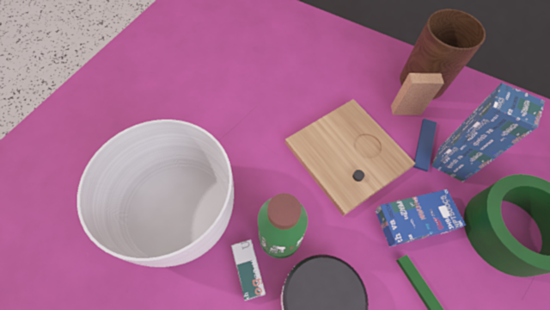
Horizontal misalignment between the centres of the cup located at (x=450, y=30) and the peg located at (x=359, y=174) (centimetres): 20.2 cm
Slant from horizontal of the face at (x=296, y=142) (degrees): 1 degree
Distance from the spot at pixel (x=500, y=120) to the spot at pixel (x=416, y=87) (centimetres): 11.4 cm
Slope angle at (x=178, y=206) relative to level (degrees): 0 degrees
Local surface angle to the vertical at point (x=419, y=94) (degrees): 0 degrees
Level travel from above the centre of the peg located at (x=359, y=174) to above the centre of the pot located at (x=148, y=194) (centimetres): 22.2 cm
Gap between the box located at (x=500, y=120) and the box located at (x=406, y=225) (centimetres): 3.3 cm
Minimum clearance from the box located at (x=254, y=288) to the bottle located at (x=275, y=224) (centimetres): 0.9 cm
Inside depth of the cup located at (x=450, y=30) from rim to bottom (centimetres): 9.5 cm
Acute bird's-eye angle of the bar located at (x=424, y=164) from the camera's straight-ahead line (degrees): 18 degrees
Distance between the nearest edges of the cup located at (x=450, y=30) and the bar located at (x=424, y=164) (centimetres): 3.7 cm
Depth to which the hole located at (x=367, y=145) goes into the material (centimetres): 0.3 cm
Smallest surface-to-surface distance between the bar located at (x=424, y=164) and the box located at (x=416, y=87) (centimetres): 0.8 cm
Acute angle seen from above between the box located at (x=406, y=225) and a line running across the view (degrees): 14 degrees
